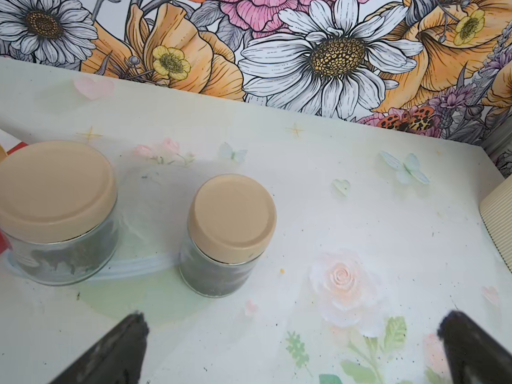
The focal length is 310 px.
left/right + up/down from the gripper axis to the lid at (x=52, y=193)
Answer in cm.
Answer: 19.2 cm left and 4.2 cm down
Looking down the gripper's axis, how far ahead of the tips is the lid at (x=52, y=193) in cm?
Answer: 13.9 cm
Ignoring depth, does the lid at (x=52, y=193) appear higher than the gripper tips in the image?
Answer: yes
